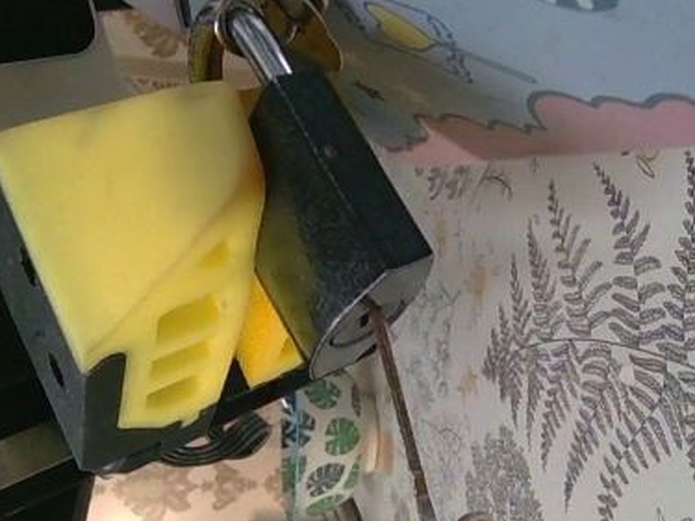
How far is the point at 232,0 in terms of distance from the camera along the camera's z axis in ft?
0.323

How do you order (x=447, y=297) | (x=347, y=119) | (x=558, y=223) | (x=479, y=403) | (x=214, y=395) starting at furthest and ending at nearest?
(x=447, y=297)
(x=479, y=403)
(x=558, y=223)
(x=214, y=395)
(x=347, y=119)

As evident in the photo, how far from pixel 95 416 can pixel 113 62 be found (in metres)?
0.094

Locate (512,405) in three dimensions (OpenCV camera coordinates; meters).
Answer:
(0.059, 0.052, 0.252)

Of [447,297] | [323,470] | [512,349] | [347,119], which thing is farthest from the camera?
[323,470]

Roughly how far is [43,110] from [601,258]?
0.143 m

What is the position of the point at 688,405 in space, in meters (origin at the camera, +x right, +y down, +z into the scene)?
(0.076, 0.032, 0.153)

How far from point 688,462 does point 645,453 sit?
1.7 cm

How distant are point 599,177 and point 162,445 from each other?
13.5 centimetres

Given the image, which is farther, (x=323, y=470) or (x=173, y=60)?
(x=173, y=60)

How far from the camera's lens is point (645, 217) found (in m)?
0.174

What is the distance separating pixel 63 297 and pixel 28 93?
0.086 m

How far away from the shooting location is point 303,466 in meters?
0.430

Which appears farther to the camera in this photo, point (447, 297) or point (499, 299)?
point (447, 297)

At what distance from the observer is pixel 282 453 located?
0.533 meters

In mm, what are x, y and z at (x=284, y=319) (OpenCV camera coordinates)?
(-9, 8, 102)

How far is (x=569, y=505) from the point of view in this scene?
206 millimetres

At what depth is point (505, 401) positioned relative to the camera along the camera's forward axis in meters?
0.260

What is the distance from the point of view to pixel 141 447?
13.3 centimetres

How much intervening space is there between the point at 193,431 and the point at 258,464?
58.6 centimetres

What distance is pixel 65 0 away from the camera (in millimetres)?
164

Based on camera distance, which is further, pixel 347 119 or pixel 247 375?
pixel 247 375

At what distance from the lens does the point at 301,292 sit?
0.095m
